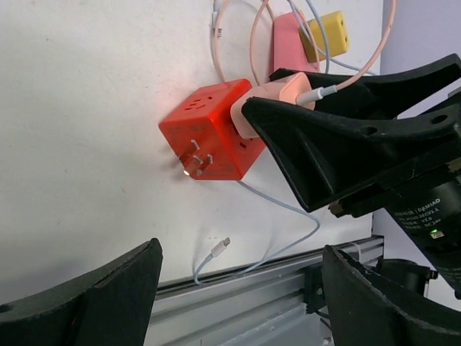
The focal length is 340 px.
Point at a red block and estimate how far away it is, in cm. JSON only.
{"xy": [200, 131], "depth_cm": 25.1}
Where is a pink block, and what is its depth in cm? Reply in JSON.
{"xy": [288, 54], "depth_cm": 37.1}
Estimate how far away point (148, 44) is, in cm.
26.1
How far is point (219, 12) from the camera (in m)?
0.321
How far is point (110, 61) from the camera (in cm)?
23.7
